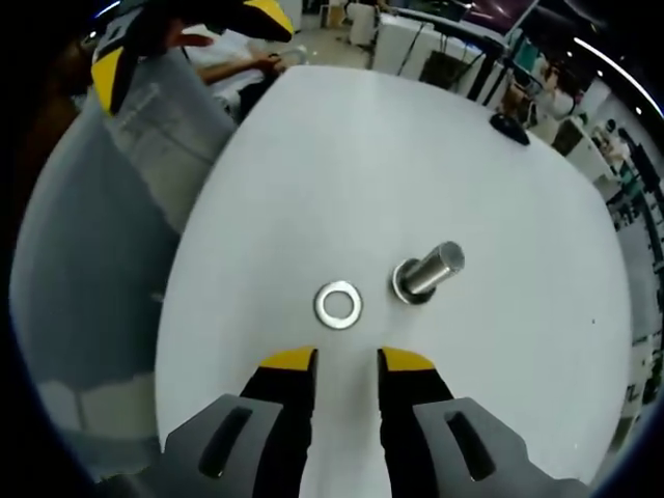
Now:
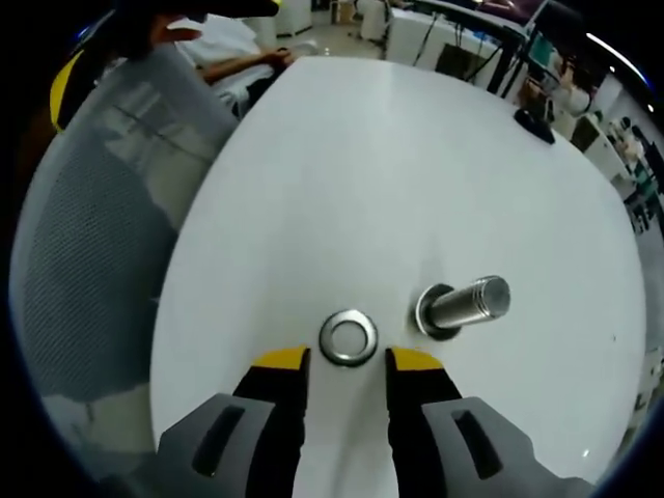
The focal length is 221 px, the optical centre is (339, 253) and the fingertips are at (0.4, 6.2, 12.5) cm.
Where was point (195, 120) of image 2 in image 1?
[198, 123]
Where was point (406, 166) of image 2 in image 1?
[386, 165]
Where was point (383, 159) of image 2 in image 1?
[366, 159]
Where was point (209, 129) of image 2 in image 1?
[208, 130]
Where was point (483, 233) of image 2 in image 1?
[454, 220]
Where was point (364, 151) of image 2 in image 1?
[350, 153]
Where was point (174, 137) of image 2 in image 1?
[178, 137]
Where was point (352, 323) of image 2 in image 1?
[341, 292]
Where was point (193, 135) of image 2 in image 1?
[195, 135]
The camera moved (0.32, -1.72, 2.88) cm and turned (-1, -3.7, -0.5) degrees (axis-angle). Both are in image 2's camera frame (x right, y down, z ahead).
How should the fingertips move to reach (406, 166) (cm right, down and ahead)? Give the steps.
Match in image 1: (386, 165)
Lens distortion: small
Corrected for the turn = (386, 165) rotated by (1, 3.7, 0.5) degrees = (402, 160)
Parallax in y = 160 − 166 = -6 px, too small to triangulate
Estimated depth ≈ 18.0 cm
Right of the camera ≈ 5.9 cm
Down from the camera ≈ -7.8 cm
From the fingertips = (right, down, depth) − fingertips = (5.9, -7.8, 18.0) − (0.4, 6.2, 12.5) = (5.5, -14.0, 5.5) cm
Between the fingers? no
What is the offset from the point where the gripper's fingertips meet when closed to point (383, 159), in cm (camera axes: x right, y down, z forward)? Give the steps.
Match in image 1: (366, 159)
Lens distortion: small
Corrected for the turn = (366, 159) rotated by (1, 3.7, 0.5) degrees = (382, 154)
Parallax in y = 154 − 159 = -5 px, too small to triangulate
Estimated depth ≈ 18.2 cm
Right of the camera ≈ 3.9 cm
Down from the camera ≈ -8.4 cm
From the fingertips = (right, down, depth) − fingertips = (3.9, -8.4, 18.2) − (0.4, 6.2, 12.5) = (3.5, -14.6, 5.7) cm
Between the fingers? no
